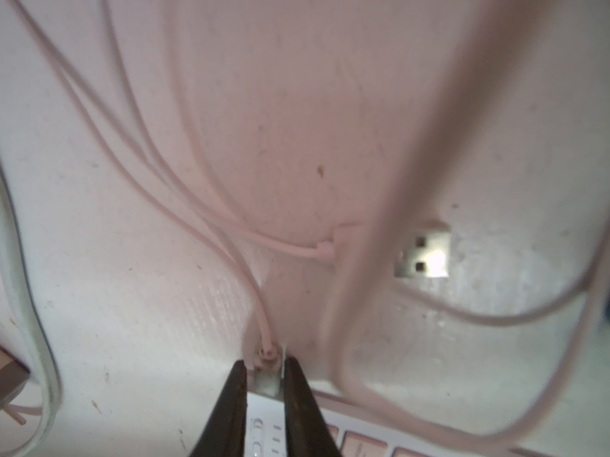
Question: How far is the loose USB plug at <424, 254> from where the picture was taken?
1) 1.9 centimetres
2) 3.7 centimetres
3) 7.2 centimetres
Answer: 3

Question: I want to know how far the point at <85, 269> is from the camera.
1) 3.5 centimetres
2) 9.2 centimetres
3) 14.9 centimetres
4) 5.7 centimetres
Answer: 2

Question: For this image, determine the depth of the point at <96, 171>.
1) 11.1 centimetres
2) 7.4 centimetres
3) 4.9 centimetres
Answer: 2

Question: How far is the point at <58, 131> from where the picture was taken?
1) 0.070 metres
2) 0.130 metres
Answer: 1

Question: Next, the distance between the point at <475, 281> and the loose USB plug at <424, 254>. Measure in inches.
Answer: 0.6 inches.

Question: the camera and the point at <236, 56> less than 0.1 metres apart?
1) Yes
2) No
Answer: 1

